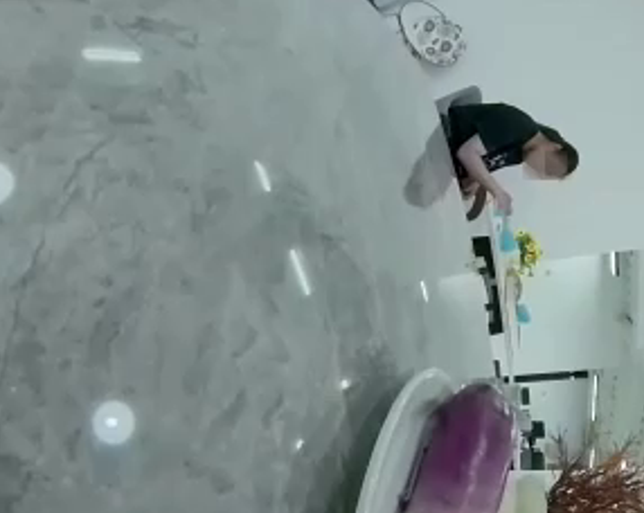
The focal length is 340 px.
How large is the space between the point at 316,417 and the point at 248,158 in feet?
0.298

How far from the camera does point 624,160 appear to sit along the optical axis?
7.532 feet

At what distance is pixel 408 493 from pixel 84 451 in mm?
128

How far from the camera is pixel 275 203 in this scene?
0.408 ft

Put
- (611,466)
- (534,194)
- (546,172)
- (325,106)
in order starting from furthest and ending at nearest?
(534,194)
(546,172)
(611,466)
(325,106)

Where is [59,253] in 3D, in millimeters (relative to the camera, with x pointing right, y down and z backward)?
(-51, -4, -62)

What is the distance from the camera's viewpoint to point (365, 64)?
10.42 inches

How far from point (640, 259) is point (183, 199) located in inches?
202.58

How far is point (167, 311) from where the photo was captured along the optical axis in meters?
0.077

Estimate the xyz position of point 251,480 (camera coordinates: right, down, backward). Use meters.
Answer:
(-0.021, 0.058, -0.077)

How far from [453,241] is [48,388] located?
1.358 ft

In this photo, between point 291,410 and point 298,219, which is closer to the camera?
point 291,410

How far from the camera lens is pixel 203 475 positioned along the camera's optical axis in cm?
6.7

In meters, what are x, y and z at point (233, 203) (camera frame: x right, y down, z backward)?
(-0.026, -0.016, -0.107)

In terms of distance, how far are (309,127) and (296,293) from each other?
0.082m

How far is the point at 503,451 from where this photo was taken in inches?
5.62

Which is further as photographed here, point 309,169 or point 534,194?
point 534,194

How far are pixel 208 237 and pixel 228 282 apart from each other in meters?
0.013

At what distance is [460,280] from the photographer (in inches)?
15.79

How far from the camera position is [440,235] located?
13.58 inches

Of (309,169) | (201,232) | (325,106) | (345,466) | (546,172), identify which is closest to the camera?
(201,232)

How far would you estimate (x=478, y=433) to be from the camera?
145 mm

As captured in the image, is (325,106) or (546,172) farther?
(546,172)
